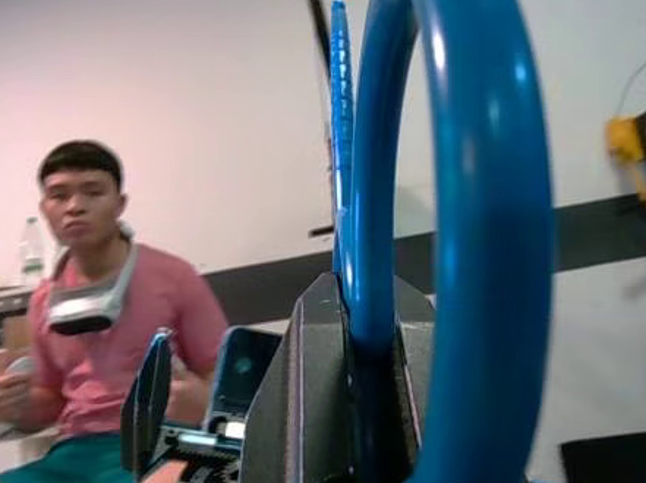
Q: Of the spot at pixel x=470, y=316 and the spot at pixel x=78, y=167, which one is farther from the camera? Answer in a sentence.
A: For the spot at pixel x=78, y=167 versus the spot at pixel x=470, y=316, the deeper object is the spot at pixel x=78, y=167.
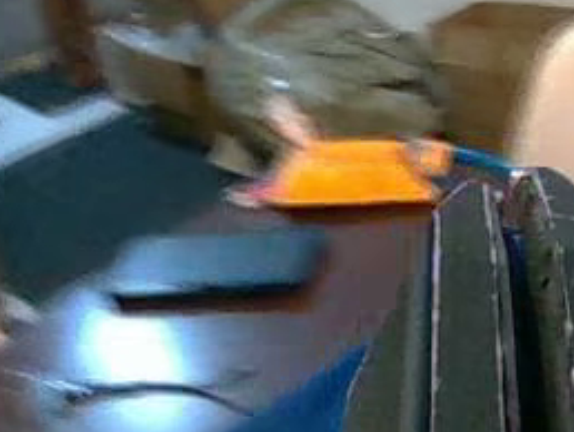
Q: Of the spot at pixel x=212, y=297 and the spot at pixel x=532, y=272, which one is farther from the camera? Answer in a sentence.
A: For the spot at pixel x=532, y=272 versus the spot at pixel x=212, y=297, the deeper object is the spot at pixel x=212, y=297.
